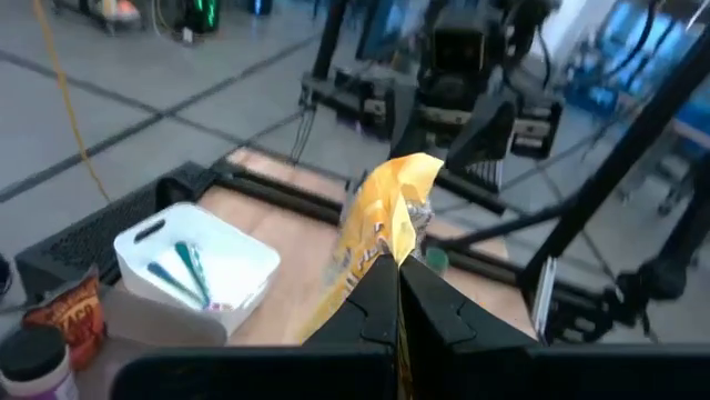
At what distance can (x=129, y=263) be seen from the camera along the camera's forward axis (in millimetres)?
472

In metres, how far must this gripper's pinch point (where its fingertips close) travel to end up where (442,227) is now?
0.82

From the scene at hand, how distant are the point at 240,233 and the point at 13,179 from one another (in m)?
1.85

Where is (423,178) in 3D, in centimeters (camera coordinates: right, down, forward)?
(2.3, -0.9, 12.9)

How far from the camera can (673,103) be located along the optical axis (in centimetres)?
56.7

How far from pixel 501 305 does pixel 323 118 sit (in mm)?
2968

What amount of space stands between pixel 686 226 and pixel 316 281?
73.3 cm

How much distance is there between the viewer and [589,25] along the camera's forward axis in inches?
164.63

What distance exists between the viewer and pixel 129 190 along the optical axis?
187.4cm

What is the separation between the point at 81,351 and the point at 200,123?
100.31 inches

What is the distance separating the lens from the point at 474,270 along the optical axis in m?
0.80

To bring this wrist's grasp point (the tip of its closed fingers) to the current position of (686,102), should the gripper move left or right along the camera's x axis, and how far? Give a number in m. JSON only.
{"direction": "right", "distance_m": 0.510}

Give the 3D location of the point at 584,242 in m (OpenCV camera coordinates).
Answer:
(1.937, 0.334, 3.055)

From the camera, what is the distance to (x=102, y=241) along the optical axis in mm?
885

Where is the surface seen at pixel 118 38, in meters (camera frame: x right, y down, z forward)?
(-2.330, -1.605, 3.452)

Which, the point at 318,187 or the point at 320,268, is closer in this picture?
the point at 320,268

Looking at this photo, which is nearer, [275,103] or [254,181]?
[254,181]

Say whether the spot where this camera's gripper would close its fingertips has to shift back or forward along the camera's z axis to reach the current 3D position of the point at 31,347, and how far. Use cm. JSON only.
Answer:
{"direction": "forward", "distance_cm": 20.2}

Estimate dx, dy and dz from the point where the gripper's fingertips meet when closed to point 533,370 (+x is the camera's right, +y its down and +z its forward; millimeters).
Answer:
(7, -3, -74)

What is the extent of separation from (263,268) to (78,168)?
1.92 m

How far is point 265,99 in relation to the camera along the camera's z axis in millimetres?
3401

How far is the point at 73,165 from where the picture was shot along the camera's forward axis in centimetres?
189.2

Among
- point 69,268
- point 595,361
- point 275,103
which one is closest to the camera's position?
point 595,361

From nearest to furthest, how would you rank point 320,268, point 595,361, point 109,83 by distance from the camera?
point 595,361
point 320,268
point 109,83

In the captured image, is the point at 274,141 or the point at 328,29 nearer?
the point at 328,29

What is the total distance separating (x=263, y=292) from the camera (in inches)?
21.39

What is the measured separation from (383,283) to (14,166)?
2.40 m
